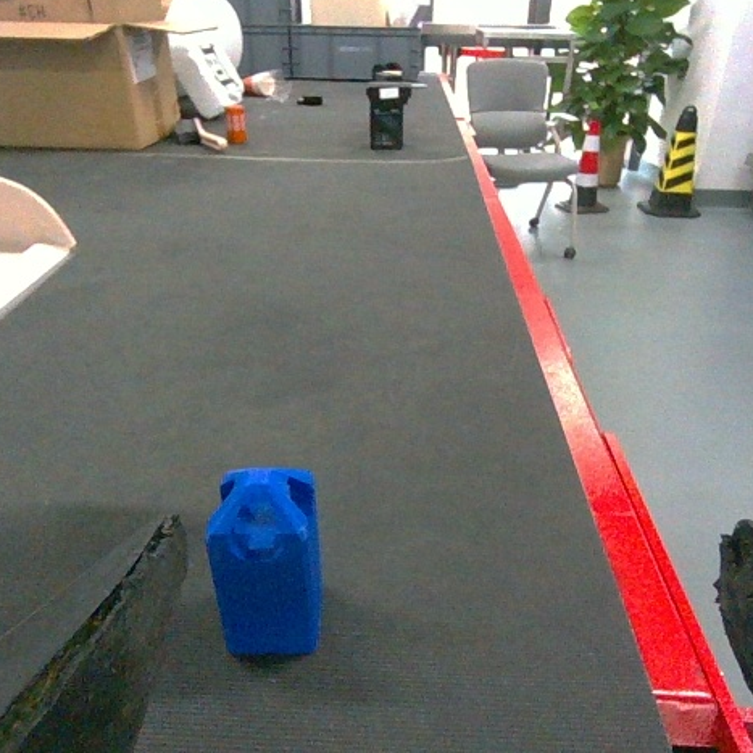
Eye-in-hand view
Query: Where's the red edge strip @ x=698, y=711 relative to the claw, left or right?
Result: Right
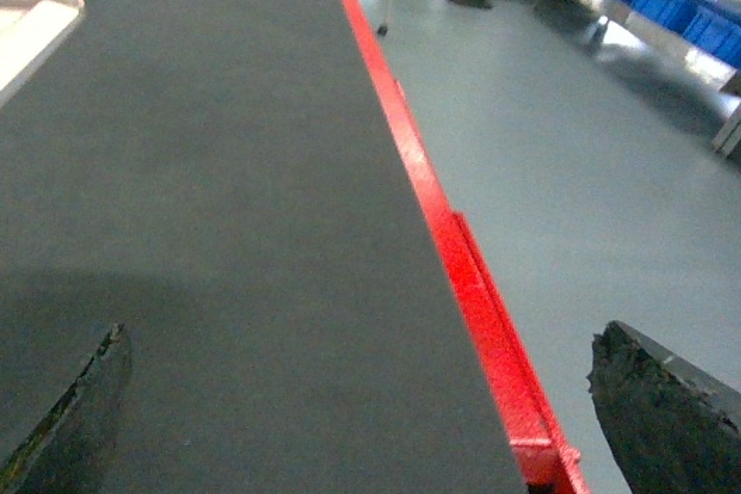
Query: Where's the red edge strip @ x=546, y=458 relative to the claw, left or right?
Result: Right
